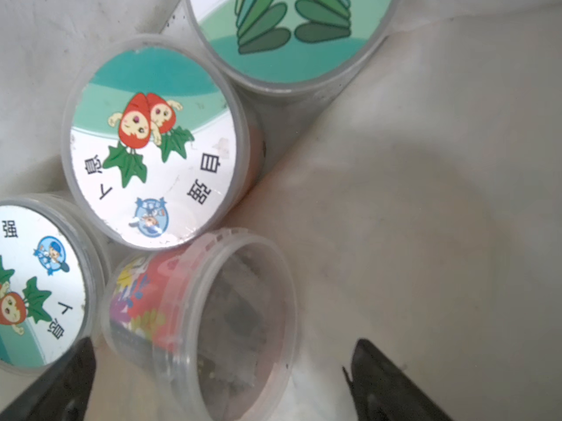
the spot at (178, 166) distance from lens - 0.11 m
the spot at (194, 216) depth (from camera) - 0.11 m
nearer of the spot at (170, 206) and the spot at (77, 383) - The spot at (77, 383)
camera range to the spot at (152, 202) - 0.11 m
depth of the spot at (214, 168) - 0.10 m
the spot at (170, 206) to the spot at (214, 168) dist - 0.02 m
